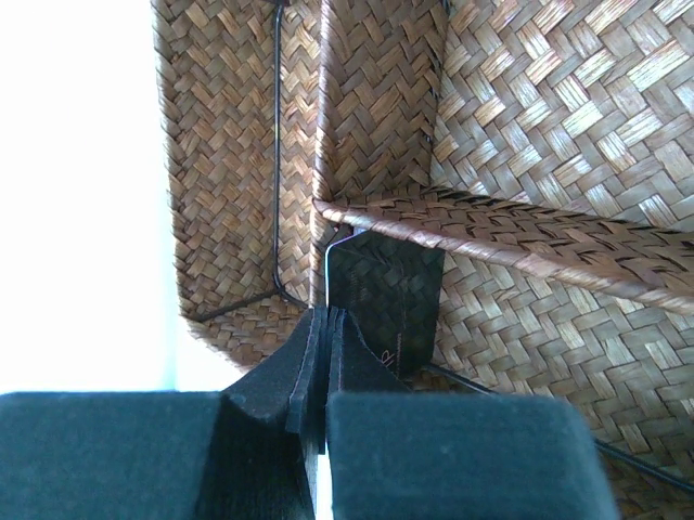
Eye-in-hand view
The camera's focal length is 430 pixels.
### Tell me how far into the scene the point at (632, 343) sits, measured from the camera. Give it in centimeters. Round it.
17 cm.

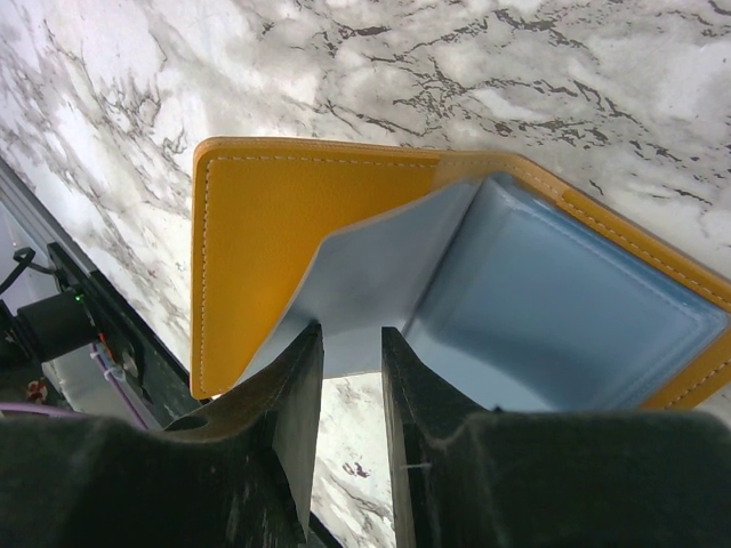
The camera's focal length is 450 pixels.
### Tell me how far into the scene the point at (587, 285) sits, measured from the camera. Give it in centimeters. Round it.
12 cm.

